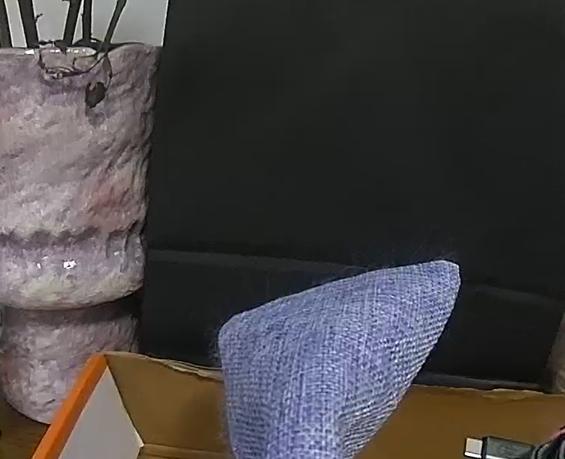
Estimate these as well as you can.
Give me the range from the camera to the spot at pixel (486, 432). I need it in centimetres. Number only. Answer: 31.4
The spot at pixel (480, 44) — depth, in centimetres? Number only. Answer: 28.3
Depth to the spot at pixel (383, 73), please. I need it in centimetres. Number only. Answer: 29.2
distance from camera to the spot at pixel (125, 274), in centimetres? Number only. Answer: 31.8
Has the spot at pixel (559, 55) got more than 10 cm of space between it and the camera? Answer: yes
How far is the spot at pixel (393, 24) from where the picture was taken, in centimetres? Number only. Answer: 28.5
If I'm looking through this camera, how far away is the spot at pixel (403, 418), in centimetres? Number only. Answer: 31.3
